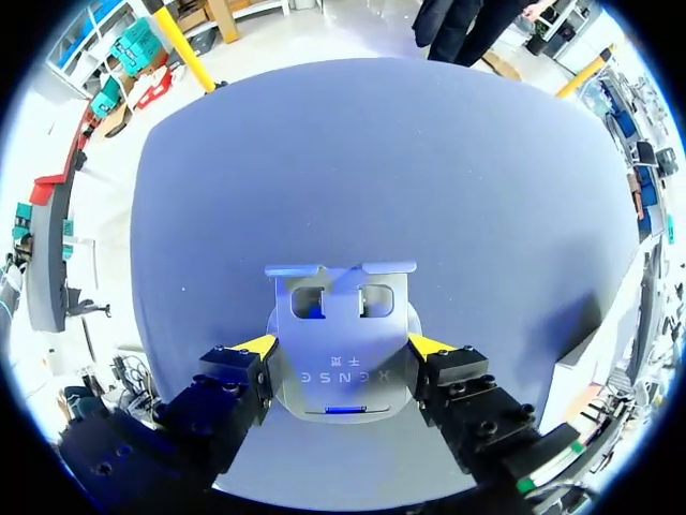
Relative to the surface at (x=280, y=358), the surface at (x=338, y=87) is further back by 109 millimeters.
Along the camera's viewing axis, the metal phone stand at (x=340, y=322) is 99 millimeters out.
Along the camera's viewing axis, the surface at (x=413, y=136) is 201 millimeters out.
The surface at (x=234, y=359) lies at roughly 72 millimeters from the camera.
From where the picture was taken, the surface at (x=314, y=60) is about 211 millimeters away.
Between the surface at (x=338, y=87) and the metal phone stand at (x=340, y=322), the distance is 240 millimeters.
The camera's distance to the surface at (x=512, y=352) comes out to 186 millimeters.
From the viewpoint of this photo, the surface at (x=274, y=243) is 192 millimeters away.
